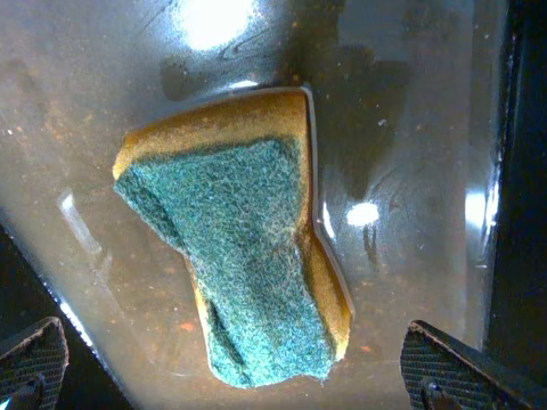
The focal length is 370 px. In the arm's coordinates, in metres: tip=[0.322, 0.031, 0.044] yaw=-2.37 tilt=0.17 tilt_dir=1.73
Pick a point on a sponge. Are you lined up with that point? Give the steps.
Sponge: at (235, 228)
Going straight down, the gripper lands at: (236, 291)
Gap right in the picture ≈ -0.001 m
Gap up in the picture ≈ 0.022 m
Picture right, in the arm's axes = (cos(yaw), sin(yaw)) = (cos(-2.37), sin(-2.37)) = (-0.717, -0.697)
Picture up, in the arm's axes = (-sin(yaw), cos(yaw)) = (0.697, -0.717)
Move = gap right * picture right + gap up * picture up = -0.001 * (-0.717, -0.697) + 0.022 * (0.697, -0.717) = (0.016, -0.015) m
Target = tip + move = (0.322, 0.031) + (0.016, -0.015) = (0.338, 0.016) m
Length of the move = sqrt(0.016^2 + (-0.015)^2) = 0.022 m
Lined up (within 0.02 m)? 0.022 >= 0.02, so no
